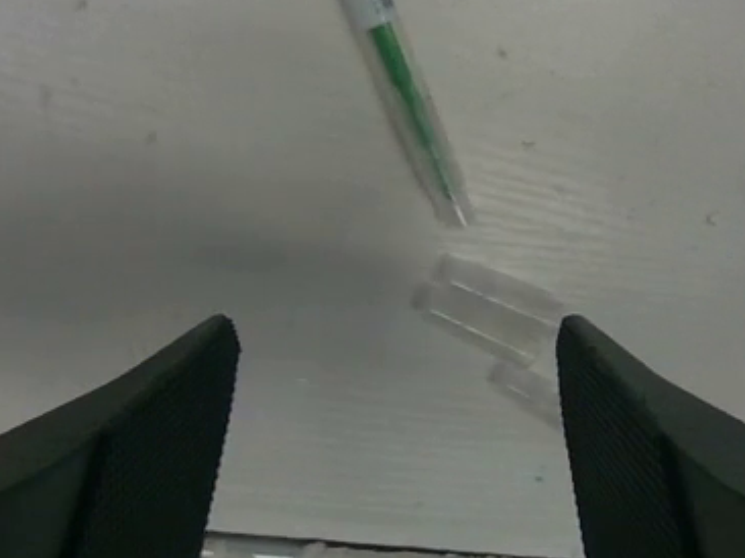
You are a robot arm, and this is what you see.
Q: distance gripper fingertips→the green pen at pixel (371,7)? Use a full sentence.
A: Measured at the fingertips, my distance to the green pen at pixel (371,7) is 0.087 m.
